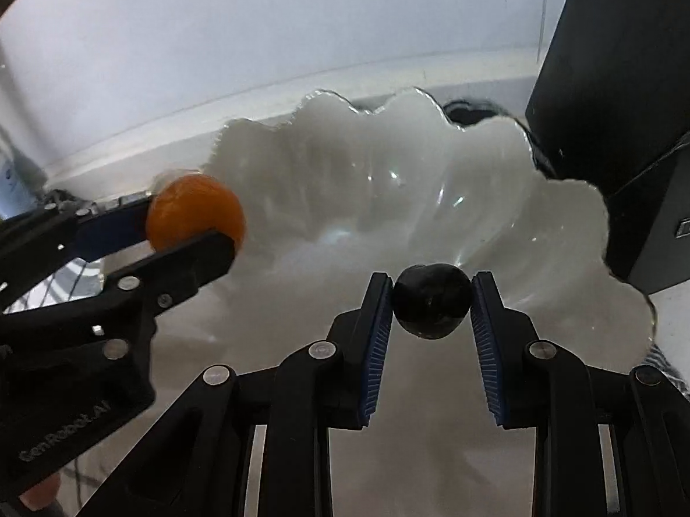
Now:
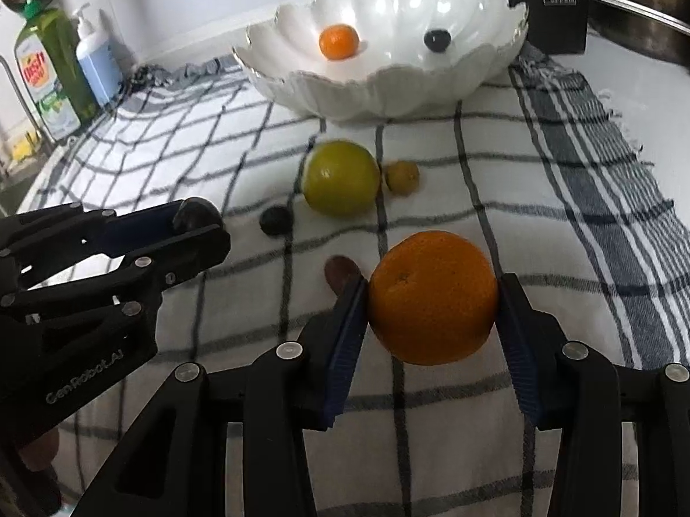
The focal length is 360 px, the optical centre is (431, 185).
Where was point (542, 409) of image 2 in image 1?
on the gripper
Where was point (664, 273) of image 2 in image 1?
out of view
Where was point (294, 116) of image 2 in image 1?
hidden
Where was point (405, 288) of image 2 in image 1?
moved
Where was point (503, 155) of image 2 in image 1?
out of view
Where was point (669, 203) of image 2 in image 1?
out of view
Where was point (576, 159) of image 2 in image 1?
out of view
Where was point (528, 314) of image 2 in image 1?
on the gripper
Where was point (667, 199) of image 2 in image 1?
out of view
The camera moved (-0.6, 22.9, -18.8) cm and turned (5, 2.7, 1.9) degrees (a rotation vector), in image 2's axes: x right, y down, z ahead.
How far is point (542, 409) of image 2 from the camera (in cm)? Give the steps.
In image 1: it moves with the camera, so can't triangulate
Estimated depth ~ 6.1 cm
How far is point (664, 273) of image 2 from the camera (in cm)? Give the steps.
In image 1: out of view, so can't triangulate
Estimated depth ~ 17.6 cm
